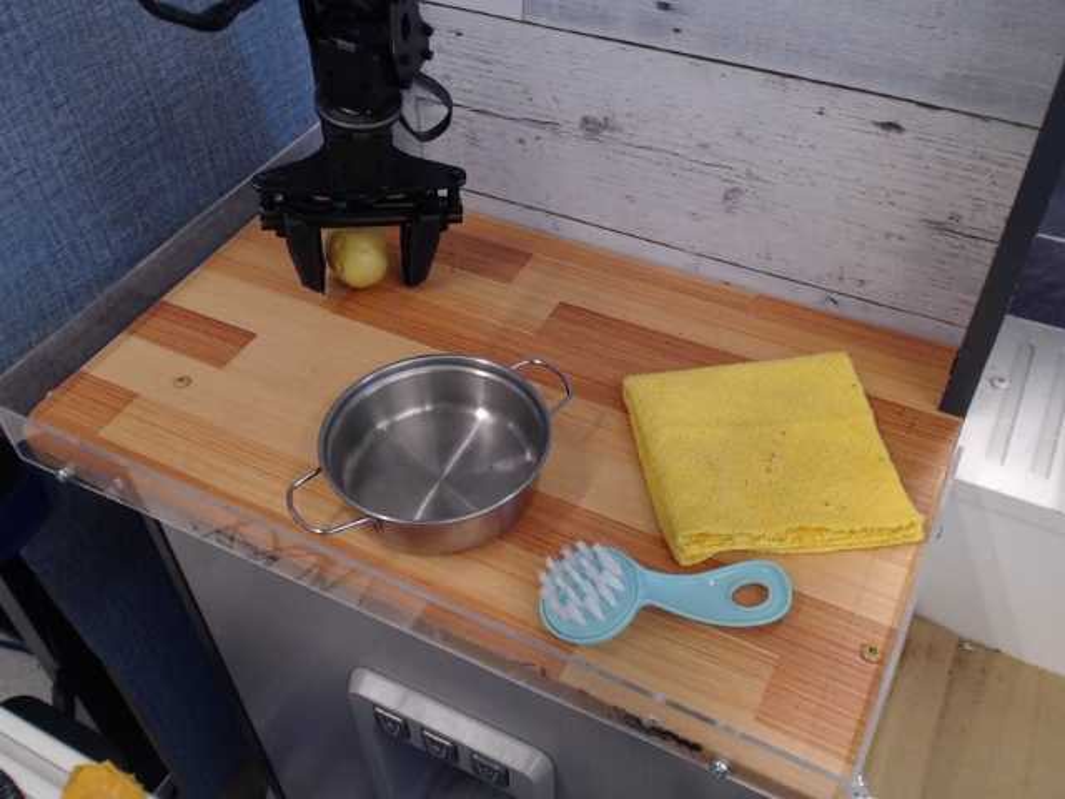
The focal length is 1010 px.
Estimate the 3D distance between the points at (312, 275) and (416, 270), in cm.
5.4
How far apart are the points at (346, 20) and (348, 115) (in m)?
0.04
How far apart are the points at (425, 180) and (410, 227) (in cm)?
2.6
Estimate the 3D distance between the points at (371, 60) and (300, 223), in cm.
9.8
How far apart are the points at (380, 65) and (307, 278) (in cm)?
13.3
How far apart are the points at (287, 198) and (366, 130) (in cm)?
6.8
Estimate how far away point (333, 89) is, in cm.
44.5
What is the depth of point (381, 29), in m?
0.44
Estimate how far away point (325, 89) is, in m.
0.45
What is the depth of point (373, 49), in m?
0.43
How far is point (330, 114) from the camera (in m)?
0.45
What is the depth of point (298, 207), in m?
0.49
